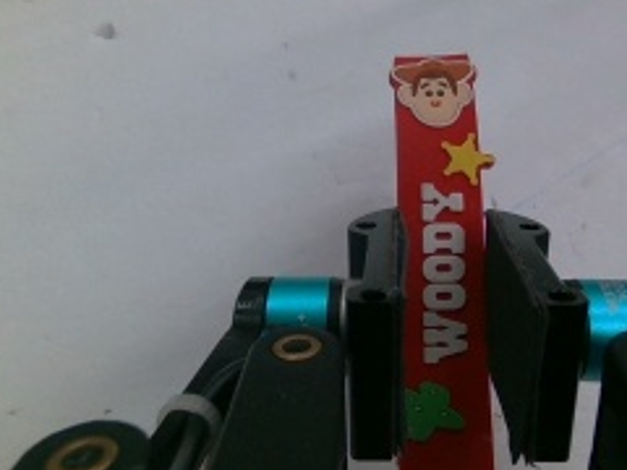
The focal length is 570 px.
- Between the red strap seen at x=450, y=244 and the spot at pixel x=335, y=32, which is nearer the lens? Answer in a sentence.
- Comparing the spot at pixel x=335, y=32 with the red strap seen at x=450, y=244, the nearer to the camera is the red strap seen at x=450, y=244.
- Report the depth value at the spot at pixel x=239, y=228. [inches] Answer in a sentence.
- The spot at pixel x=239, y=228 has a depth from the camera of 5.8 in.
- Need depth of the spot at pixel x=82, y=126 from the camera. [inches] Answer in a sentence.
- The spot at pixel x=82, y=126 is at a depth of 6.4 in.
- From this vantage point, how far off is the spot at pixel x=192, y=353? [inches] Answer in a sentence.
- In this image, the depth of the spot at pixel x=192, y=353 is roughly 5.3 in.
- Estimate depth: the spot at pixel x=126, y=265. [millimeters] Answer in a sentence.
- The estimated depth of the spot at pixel x=126, y=265 from the camera is 145 mm.
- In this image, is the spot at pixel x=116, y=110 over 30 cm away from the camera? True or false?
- False.
